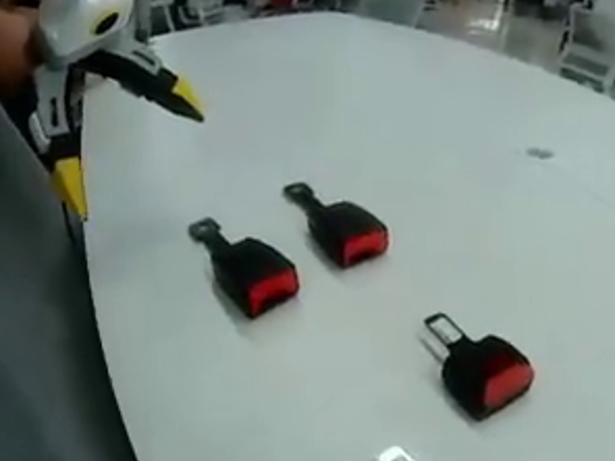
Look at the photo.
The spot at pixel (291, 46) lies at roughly 127.0 cm from the camera.
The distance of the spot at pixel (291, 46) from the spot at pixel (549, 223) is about 103.7 cm.
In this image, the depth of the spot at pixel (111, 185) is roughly 56.6 cm.
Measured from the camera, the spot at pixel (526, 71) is 117.5 cm away.
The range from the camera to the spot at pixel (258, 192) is 52.3 cm.
